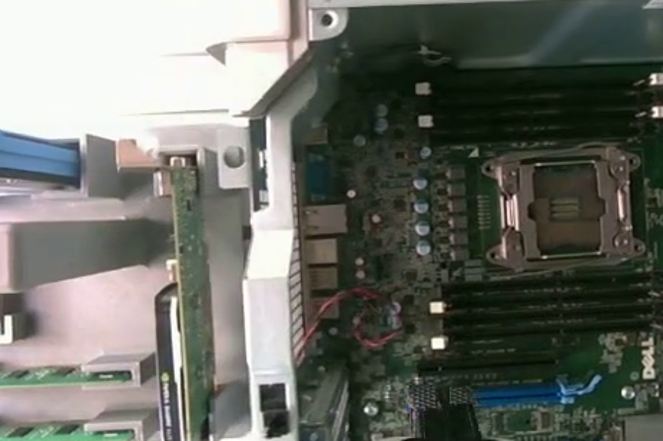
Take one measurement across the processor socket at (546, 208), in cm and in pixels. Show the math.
Physical size ≈ 8.3 cm
Endpoints: (501, 211), (629, 205)
Apparent size = √((629 − 501)² + (211 − 205)²) = 128 px
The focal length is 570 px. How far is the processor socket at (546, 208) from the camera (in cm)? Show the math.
Distance from the camera = focal length × physical size ÷ apparent size = 570 × 8.3 ÷ 128 = 37.0 cm
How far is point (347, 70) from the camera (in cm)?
32.4
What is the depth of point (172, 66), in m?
0.379
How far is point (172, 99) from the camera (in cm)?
37.8
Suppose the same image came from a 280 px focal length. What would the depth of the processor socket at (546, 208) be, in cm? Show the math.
Distance from the camera = focal length × physical size ÷ apparent size = 280 × 8.3 ÷ 128 = 18.2 cm
